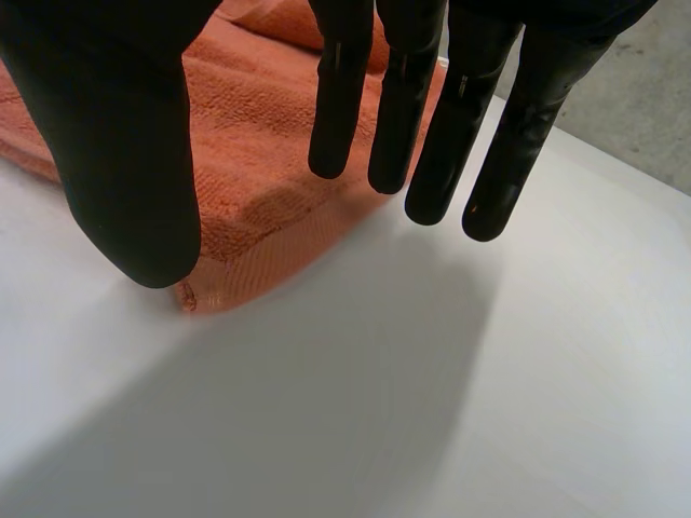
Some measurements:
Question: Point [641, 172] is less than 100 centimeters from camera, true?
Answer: yes

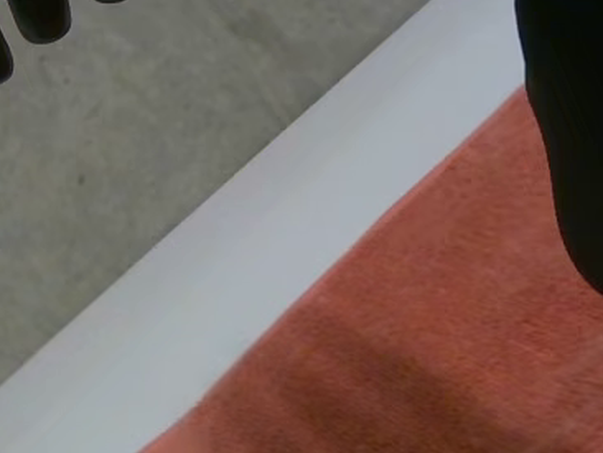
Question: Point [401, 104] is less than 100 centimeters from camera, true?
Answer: yes

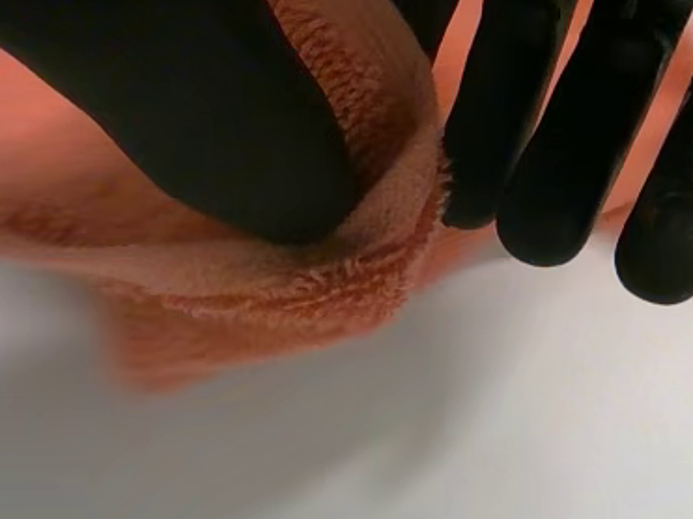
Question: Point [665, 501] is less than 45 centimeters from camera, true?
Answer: yes

